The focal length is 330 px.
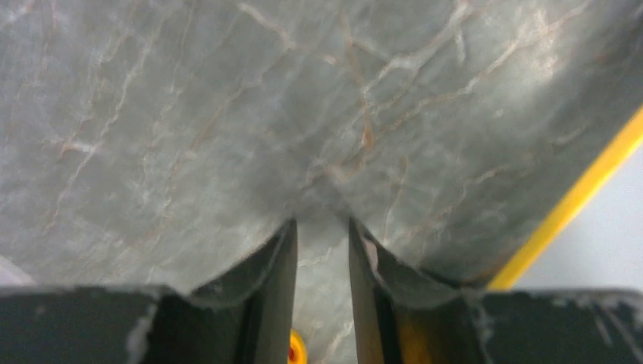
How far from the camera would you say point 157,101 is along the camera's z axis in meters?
0.13

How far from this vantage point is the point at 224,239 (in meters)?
0.16

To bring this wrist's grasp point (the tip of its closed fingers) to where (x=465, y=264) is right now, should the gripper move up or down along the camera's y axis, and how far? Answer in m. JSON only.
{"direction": "down", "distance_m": 0.020}

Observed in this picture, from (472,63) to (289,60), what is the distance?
6.5cm

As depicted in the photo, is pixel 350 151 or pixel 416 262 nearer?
pixel 350 151

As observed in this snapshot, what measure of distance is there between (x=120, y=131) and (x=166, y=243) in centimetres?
6.1

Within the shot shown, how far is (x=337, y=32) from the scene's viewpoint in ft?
0.37

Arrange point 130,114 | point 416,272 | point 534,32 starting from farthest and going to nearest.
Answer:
point 130,114 → point 534,32 → point 416,272

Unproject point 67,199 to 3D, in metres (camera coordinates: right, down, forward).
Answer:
(-0.129, 0.008, 0.162)

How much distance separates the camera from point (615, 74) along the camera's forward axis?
4.36 inches

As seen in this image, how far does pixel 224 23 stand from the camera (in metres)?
0.12

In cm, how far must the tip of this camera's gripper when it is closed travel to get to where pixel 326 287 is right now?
4.2

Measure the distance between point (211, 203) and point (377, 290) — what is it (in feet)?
0.35

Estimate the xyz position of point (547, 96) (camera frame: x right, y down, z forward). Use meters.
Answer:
(0.079, -0.031, 0.116)

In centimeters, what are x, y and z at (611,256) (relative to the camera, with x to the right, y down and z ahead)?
(12.7, 3.3, 14.4)

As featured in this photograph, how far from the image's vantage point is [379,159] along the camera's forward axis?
0.14 m

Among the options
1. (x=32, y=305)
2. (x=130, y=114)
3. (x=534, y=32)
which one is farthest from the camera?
(x=130, y=114)

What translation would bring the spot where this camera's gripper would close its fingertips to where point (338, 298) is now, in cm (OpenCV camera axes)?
(0.8, 4.3, 2.5)

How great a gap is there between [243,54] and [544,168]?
4.91 inches

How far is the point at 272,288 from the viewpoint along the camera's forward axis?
7.9 centimetres

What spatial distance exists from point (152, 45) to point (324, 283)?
5.18 inches

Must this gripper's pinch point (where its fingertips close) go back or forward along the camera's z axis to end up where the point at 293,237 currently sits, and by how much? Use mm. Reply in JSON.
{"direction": "back", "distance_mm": 24}

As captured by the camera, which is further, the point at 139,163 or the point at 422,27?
the point at 139,163

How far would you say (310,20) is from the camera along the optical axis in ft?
0.37

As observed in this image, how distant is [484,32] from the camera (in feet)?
0.36

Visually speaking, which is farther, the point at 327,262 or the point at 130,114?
the point at 327,262

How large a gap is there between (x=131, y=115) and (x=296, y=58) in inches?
2.96
